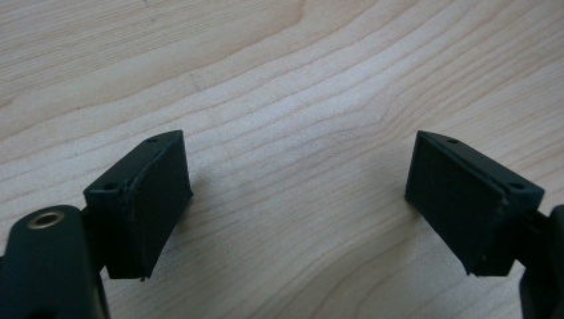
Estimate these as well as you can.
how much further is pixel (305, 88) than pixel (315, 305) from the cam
1.2 inches
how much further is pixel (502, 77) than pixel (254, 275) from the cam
1.4 inches
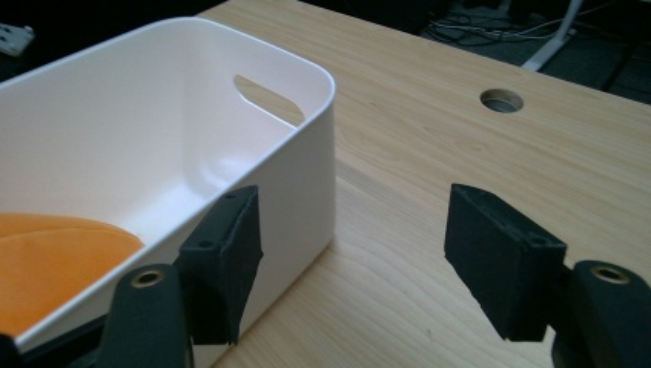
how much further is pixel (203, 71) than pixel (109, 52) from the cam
1.8 inches
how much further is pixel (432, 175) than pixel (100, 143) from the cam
2.6 inches
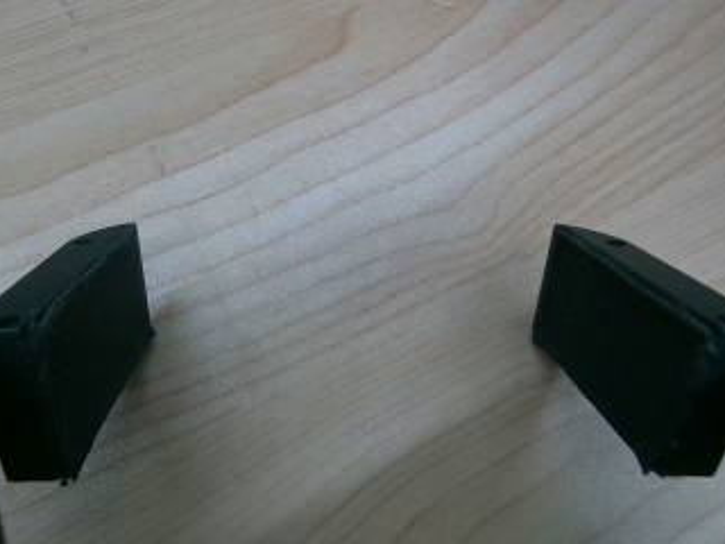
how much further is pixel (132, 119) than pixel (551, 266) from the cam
1.0 inches
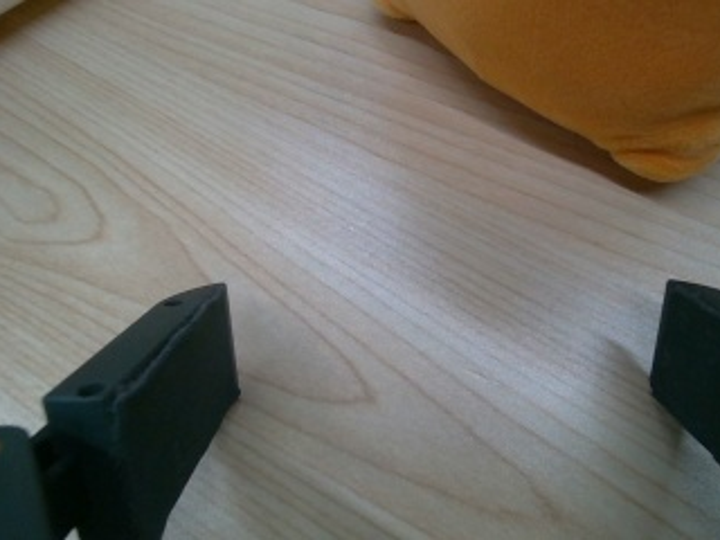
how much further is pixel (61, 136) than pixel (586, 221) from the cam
0.9 inches
